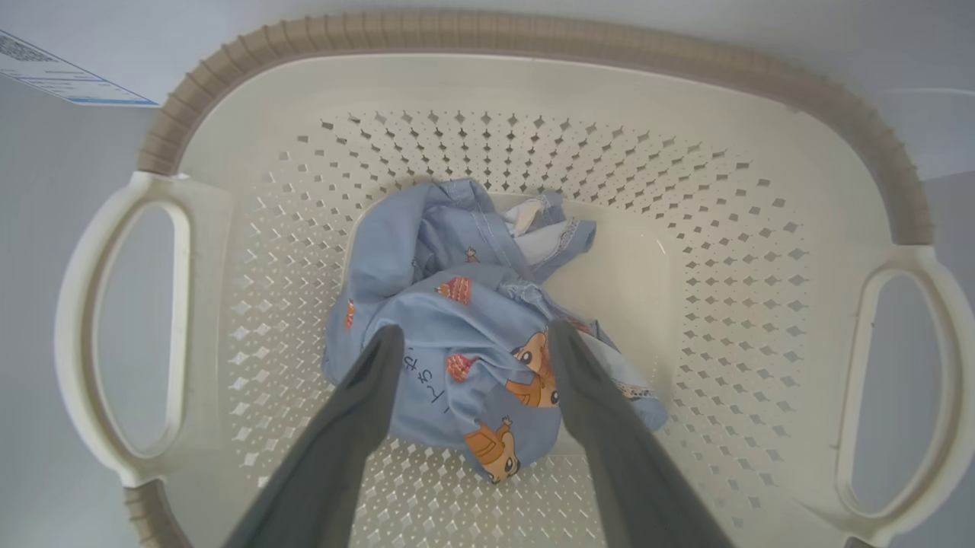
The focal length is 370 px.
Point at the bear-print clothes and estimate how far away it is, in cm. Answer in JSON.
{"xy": [427, 305], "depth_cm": 21.2}
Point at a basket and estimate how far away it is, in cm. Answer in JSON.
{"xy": [532, 38], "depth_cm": 12.8}
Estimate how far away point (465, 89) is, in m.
0.152
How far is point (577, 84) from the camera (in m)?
0.144
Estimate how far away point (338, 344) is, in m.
0.231
